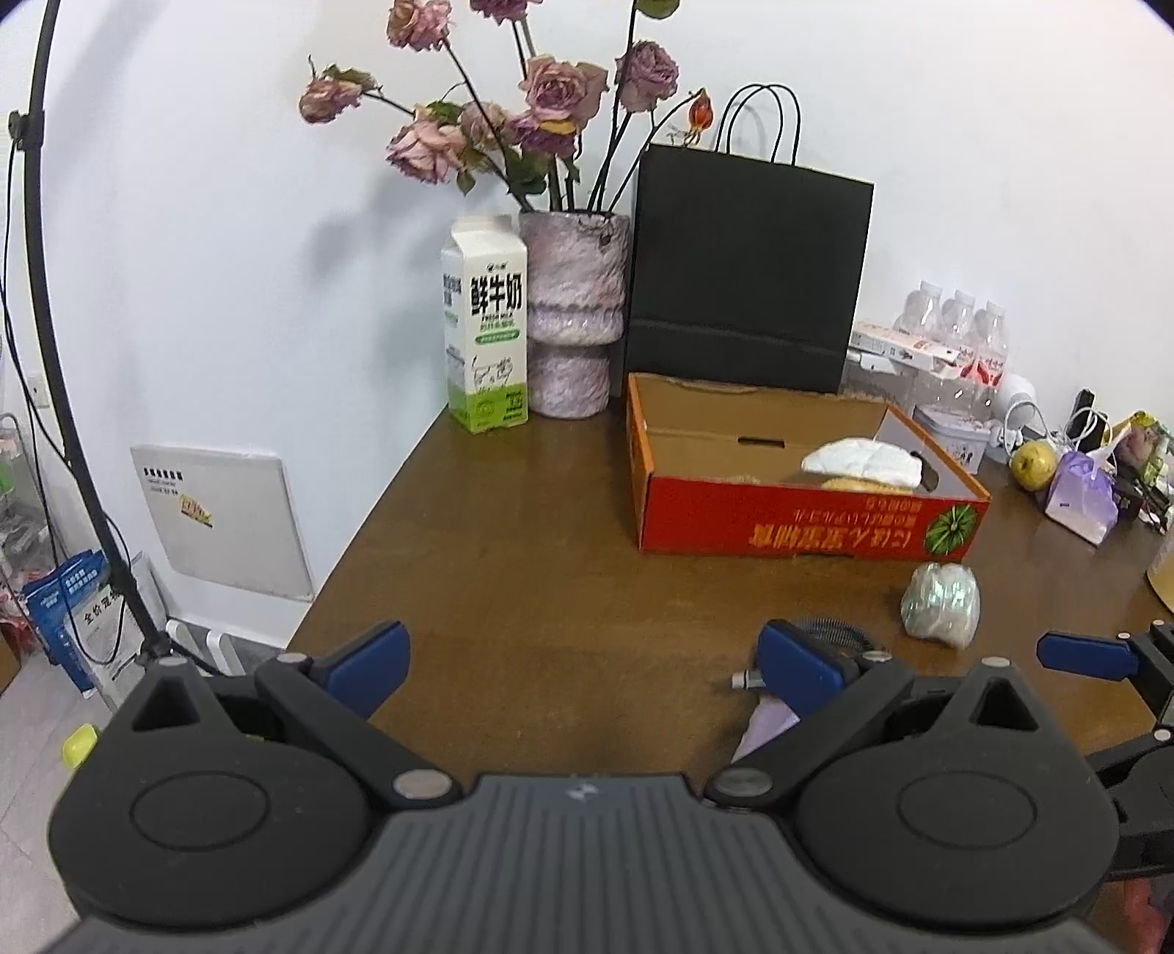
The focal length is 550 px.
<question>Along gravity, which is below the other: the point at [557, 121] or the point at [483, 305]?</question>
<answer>the point at [483, 305]</answer>
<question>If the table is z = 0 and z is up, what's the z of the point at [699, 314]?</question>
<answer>about 13.9 cm</answer>
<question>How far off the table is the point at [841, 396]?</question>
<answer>about 6.8 cm</answer>
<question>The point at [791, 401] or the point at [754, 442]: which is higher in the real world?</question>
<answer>the point at [791, 401]</answer>
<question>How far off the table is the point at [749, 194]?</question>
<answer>about 28.0 cm</answer>
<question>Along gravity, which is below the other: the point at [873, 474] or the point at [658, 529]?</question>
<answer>the point at [658, 529]</answer>
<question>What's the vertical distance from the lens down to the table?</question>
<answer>about 26.2 cm</answer>
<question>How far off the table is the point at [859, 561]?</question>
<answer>about 0.0 cm</answer>
